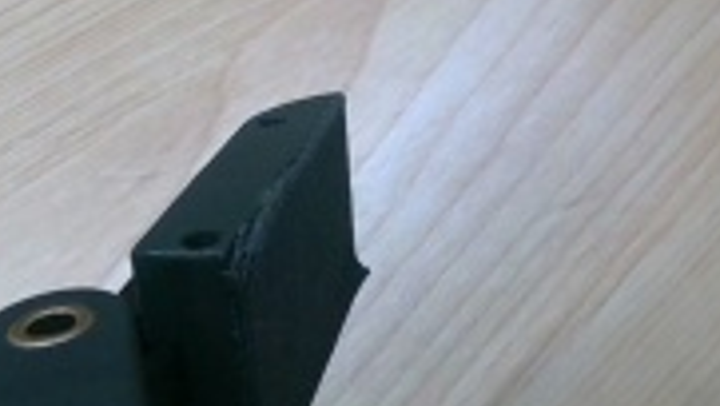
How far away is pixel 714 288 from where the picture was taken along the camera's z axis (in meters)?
0.137

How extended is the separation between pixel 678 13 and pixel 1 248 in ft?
0.430

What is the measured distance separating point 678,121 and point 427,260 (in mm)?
54

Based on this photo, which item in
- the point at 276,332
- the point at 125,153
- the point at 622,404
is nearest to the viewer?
the point at 276,332

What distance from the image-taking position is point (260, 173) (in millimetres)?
89

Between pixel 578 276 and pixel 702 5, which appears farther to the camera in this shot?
pixel 702 5

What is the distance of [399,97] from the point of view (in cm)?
16.4

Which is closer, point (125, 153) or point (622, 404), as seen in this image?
point (622, 404)

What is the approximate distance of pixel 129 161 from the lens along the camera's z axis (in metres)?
0.163

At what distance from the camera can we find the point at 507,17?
0.560 ft

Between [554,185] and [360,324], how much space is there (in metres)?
0.041

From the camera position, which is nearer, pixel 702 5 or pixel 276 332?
pixel 276 332

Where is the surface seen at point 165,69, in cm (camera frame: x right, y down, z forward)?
(-3.6, -2.6, 17.3)

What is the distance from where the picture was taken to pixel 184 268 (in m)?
0.075

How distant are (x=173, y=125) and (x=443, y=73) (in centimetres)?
5.0

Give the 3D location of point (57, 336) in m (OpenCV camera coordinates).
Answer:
(-0.024, 0.011, 0.076)

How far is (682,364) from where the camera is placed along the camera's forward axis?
0.132 meters

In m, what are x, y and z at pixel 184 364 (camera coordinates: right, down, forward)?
(-0.014, 0.014, 0.079)

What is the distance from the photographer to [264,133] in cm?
9.8

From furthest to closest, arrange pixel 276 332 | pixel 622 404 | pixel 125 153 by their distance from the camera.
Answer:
pixel 125 153
pixel 622 404
pixel 276 332

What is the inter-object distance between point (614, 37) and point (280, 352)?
0.358 ft

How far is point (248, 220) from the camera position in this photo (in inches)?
3.15
